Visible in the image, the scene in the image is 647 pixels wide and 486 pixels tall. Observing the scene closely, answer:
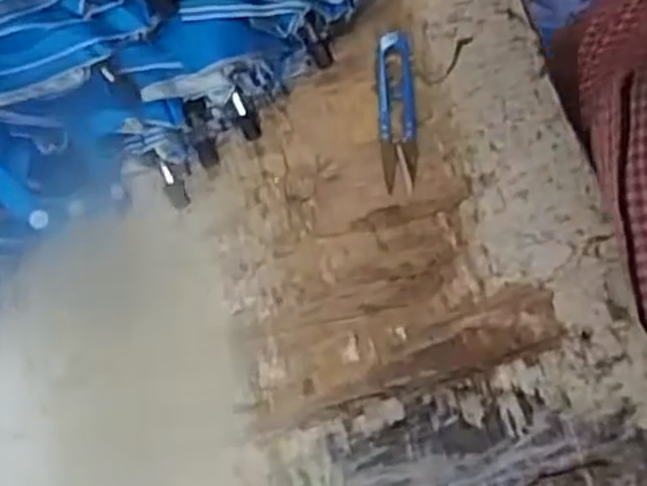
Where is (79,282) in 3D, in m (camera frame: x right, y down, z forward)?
(-0.163, 0.026, 0.513)

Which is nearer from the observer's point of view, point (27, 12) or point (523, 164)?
point (27, 12)

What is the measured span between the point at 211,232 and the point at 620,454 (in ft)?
0.992

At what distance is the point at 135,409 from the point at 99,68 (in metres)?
0.227

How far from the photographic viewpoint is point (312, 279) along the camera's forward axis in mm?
535

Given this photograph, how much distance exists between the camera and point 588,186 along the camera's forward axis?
547 mm

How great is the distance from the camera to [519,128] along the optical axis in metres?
0.559

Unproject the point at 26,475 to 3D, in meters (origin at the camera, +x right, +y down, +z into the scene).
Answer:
(-0.195, 0.152, 0.506)

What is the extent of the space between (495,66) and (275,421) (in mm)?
295

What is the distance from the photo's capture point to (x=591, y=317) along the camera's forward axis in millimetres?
531

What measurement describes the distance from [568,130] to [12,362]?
1.363 ft

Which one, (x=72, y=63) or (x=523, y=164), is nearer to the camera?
(x=72, y=63)

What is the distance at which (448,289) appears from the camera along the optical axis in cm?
53.6

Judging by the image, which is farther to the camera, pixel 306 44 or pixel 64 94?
pixel 306 44

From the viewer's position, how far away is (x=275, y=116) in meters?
0.557

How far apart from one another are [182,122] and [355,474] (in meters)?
0.260

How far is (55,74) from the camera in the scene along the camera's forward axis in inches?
19.58

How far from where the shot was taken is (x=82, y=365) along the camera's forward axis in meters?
0.514

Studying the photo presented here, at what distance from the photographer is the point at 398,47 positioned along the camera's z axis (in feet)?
1.856

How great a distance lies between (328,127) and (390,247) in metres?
0.098

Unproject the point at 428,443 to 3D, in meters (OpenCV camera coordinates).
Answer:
(0.068, 0.129, 0.515)
